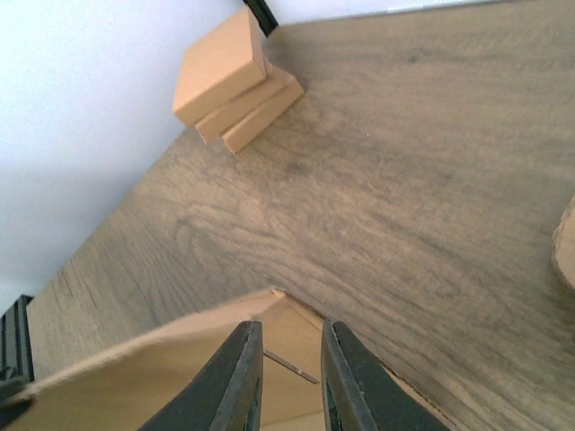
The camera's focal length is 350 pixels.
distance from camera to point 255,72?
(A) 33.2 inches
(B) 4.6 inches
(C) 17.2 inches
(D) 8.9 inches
(C) 17.2 inches
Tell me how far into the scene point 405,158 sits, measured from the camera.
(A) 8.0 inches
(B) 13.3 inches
(B) 13.3 inches
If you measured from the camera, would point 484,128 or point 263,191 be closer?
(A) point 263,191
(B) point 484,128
(B) point 484,128
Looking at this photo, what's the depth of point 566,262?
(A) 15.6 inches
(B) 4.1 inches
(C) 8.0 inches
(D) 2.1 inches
(C) 8.0 inches
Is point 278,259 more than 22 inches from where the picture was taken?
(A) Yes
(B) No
(B) No
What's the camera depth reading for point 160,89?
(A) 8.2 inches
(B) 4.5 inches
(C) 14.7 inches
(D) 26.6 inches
(D) 26.6 inches
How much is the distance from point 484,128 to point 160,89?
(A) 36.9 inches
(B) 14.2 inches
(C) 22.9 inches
(C) 22.9 inches
